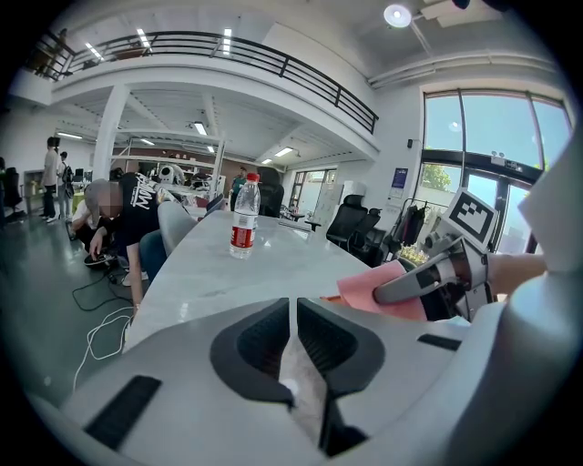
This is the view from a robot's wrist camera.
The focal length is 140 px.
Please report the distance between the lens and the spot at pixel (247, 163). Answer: It's roughly 515.8 centimeters from the lens.
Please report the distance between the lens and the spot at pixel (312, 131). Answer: It's roughly 282.2 centimeters from the lens.
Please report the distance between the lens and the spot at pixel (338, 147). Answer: It's roughly 334.1 centimeters from the lens.
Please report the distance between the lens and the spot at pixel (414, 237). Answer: It's roughly 194.8 centimeters from the lens.
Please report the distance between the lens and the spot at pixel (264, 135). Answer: It's roughly 342.6 centimeters from the lens.
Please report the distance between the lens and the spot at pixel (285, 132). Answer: It's roughly 306.4 centimeters from the lens.
